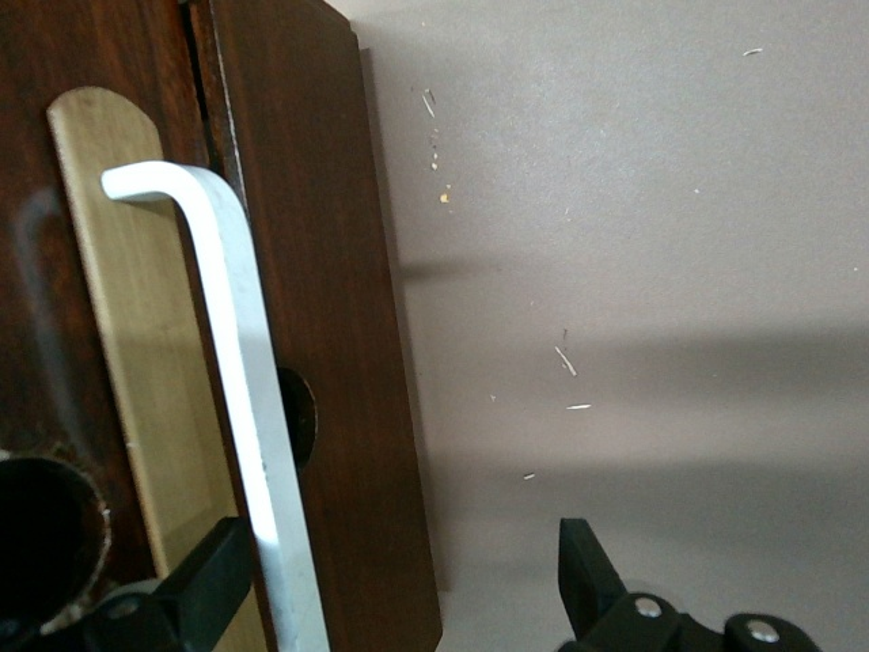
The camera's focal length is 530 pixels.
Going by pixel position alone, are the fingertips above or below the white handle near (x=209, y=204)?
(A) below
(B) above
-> (A) below
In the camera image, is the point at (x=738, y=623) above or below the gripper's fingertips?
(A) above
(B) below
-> (B) below
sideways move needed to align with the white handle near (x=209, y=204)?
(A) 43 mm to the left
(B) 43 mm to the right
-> (A) 43 mm to the left
